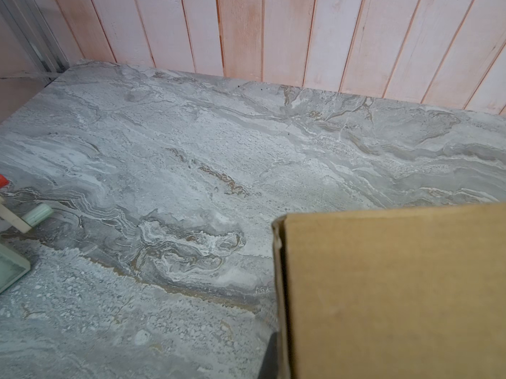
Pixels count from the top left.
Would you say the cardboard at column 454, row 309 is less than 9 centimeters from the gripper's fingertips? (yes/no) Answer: Yes
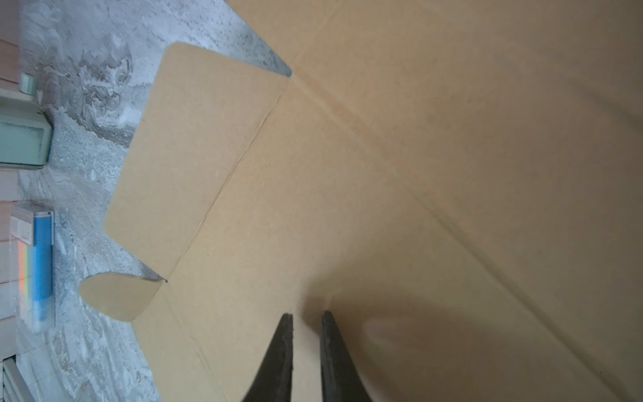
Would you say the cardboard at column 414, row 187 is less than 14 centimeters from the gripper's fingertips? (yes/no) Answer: Yes
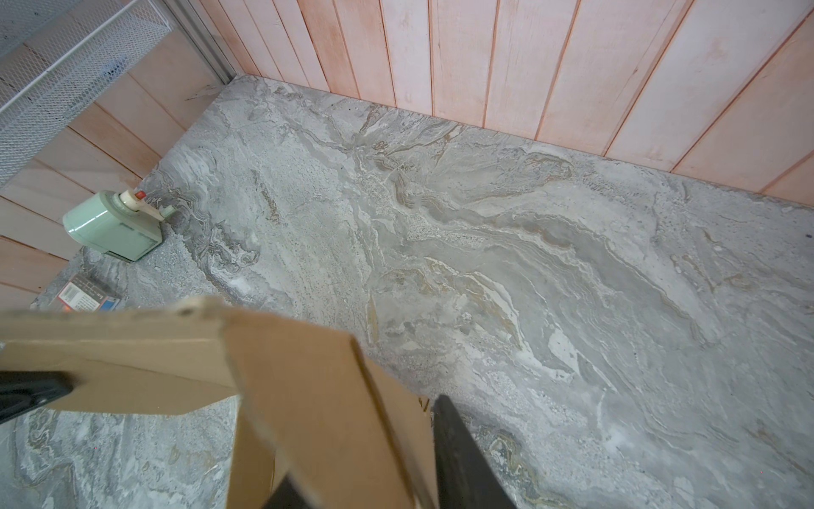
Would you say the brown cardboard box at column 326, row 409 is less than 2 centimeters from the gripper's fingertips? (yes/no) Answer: No
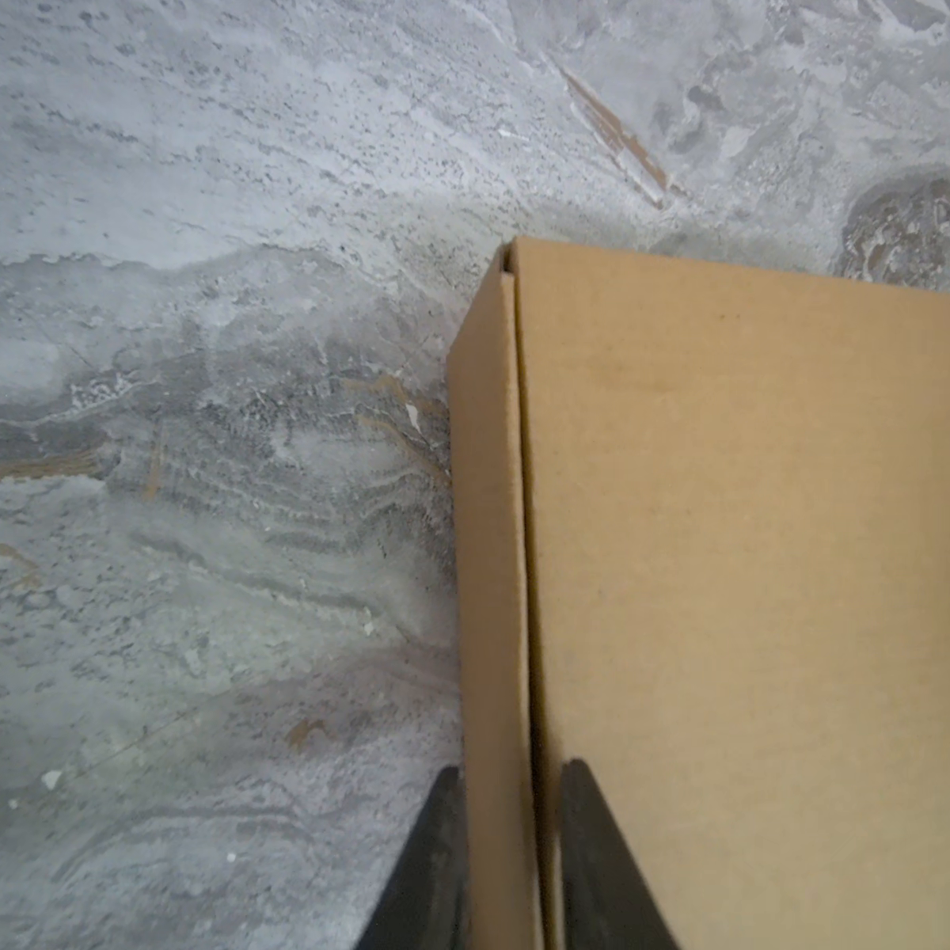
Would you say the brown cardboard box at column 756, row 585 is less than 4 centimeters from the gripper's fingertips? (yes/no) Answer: No
